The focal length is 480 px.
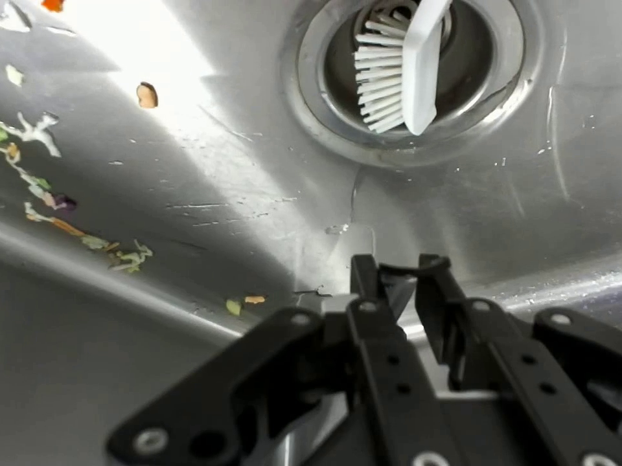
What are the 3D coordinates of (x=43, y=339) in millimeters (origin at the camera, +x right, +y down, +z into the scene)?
(-207, 82, 366)

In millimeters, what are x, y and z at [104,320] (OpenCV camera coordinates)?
(-178, 75, 409)

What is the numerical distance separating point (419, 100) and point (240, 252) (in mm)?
201

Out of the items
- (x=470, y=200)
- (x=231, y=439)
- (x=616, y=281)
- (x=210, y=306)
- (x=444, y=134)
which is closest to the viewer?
(x=231, y=439)

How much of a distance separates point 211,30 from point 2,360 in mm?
282

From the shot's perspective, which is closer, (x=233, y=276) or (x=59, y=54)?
(x=59, y=54)

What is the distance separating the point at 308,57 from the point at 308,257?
7.59 inches

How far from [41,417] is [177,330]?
5.42 inches

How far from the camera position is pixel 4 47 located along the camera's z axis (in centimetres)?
23.9

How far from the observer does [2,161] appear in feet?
1.012

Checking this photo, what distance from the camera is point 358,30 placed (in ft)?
0.743

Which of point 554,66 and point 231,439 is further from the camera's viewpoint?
point 554,66

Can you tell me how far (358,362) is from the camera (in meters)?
0.103

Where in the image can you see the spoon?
(405,269)

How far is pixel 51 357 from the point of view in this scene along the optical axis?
0.367 meters

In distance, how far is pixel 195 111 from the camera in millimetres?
270

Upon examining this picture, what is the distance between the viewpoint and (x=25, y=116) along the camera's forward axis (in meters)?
0.276

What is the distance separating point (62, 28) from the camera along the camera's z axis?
0.751 ft

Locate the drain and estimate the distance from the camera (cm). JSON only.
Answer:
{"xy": [311, 96], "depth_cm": 25.8}
